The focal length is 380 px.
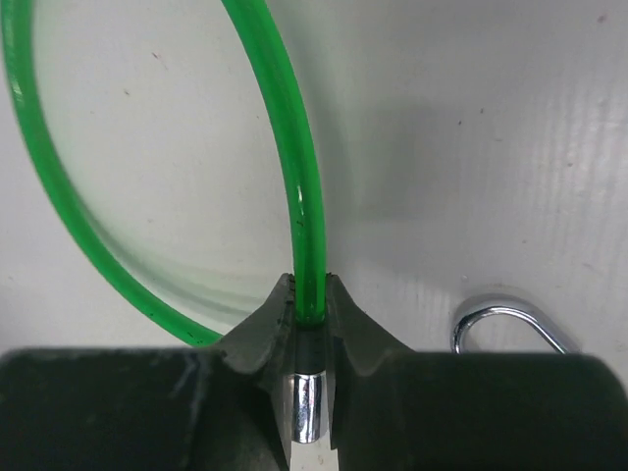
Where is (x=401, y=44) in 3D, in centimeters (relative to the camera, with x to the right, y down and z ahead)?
(3.0, -6.8, 13.4)

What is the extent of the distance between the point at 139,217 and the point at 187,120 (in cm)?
6.8

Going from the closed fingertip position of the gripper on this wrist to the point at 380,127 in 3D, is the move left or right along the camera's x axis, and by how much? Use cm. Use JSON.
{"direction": "right", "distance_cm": 2.6}

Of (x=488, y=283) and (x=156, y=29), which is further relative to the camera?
(x=156, y=29)

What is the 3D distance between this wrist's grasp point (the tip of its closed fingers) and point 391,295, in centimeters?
3.9

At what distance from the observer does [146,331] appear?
246 millimetres

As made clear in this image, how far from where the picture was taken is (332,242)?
171 mm

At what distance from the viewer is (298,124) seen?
128mm

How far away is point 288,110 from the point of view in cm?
12.7

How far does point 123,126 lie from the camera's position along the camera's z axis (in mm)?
199

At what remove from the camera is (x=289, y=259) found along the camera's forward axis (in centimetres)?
18.3

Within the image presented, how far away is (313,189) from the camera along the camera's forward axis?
133 millimetres

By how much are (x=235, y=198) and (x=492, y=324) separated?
0.126m

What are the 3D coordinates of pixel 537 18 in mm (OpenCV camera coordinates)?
(68, -68, 116)

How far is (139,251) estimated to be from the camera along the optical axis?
0.225 metres

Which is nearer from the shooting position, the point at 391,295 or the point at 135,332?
the point at 391,295

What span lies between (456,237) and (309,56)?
9.1cm

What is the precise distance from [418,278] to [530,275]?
0.041m

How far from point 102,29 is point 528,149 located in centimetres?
19.8

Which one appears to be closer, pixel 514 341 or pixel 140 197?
pixel 514 341

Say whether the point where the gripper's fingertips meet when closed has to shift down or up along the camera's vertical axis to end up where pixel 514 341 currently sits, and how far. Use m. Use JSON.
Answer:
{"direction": "down", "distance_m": 0.024}

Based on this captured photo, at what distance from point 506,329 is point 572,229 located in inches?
1.81

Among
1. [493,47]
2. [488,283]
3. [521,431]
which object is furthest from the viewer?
[488,283]

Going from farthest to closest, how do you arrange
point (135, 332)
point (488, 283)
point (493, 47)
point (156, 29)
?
1. point (135, 332)
2. point (156, 29)
3. point (488, 283)
4. point (493, 47)

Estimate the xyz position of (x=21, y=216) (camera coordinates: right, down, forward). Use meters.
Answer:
(-0.205, -0.015, 0.264)

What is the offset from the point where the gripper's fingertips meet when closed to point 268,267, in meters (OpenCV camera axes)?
(-0.022, -0.003, 0.040)

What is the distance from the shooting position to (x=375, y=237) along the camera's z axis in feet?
0.529
